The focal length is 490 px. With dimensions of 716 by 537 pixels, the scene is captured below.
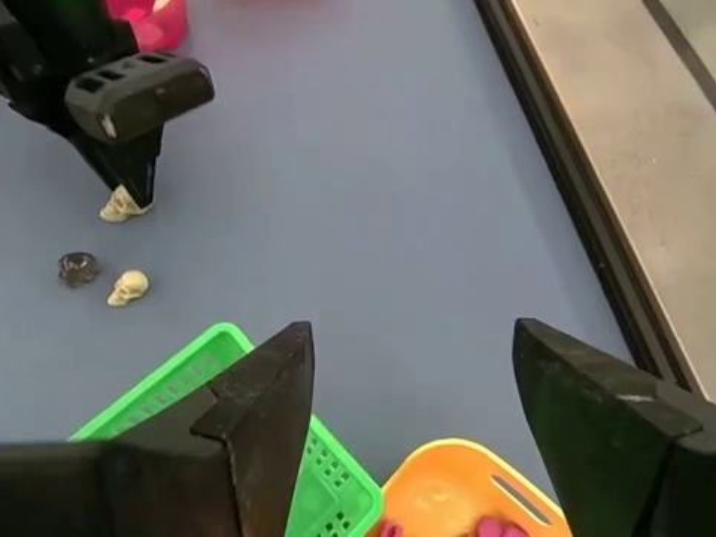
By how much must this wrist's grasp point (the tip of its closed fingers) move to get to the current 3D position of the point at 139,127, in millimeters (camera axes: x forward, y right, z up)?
(97, -104, 77)

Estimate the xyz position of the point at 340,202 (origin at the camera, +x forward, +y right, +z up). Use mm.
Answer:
(327, -11, 44)

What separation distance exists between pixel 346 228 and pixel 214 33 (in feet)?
0.67

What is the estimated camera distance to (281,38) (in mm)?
387

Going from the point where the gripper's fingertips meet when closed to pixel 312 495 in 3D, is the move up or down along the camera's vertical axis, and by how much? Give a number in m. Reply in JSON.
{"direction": "down", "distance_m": 0.099}

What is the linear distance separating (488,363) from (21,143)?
34.0 centimetres

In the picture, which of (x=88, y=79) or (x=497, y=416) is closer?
(x=88, y=79)

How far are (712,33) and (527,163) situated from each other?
1790 mm

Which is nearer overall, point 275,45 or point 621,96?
point 275,45

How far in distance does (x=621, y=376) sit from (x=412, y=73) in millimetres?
347

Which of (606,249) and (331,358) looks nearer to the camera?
(331,358)

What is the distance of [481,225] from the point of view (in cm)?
32.5

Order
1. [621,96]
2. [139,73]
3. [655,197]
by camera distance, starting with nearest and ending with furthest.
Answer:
[139,73] < [655,197] < [621,96]

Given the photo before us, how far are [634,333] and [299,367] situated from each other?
0.27m

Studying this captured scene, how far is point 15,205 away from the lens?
0.31 metres

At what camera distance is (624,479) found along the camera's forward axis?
0.223 feet

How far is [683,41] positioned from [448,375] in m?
1.84

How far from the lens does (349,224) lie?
32.0 centimetres

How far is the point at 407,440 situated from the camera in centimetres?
26.7

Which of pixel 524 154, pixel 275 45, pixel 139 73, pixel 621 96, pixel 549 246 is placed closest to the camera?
pixel 139 73

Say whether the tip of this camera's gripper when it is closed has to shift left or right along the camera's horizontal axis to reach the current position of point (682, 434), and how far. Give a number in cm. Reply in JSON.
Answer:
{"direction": "right", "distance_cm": 2.8}

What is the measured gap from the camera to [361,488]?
0.21m

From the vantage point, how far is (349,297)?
0.30 m

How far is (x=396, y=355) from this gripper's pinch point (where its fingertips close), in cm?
18.1

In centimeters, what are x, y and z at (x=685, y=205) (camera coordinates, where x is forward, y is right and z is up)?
(130.6, 89.6, 17.3)

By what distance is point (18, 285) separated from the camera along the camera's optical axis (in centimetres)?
29.2

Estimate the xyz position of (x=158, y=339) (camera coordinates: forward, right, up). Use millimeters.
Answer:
(283, -115, -41)
